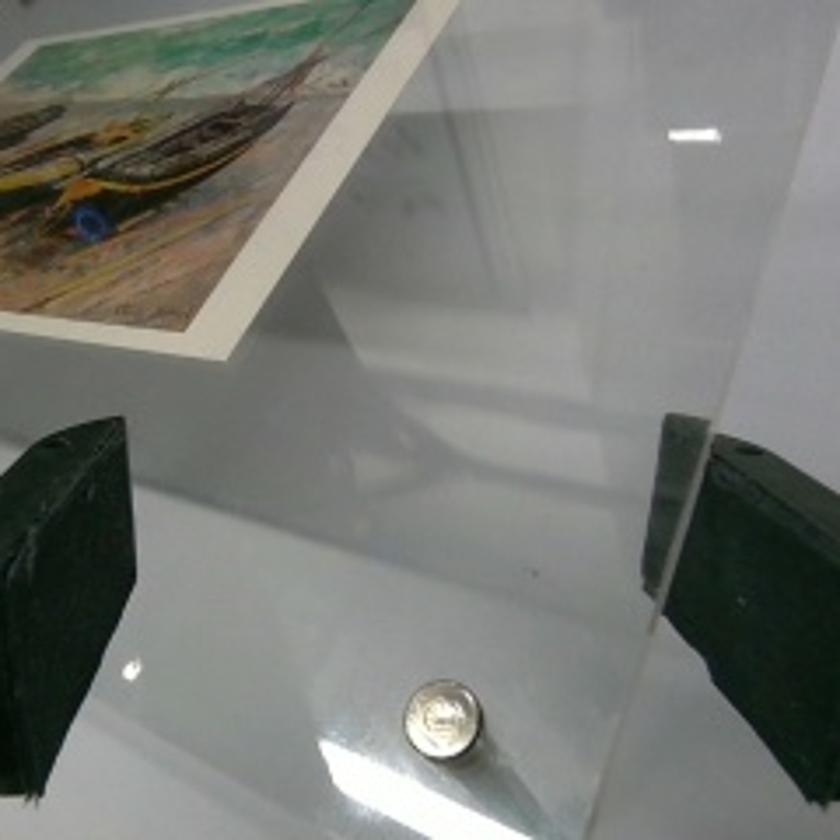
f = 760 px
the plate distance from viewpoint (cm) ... 17.2
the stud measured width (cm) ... 1.4
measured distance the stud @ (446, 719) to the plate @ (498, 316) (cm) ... 8.8
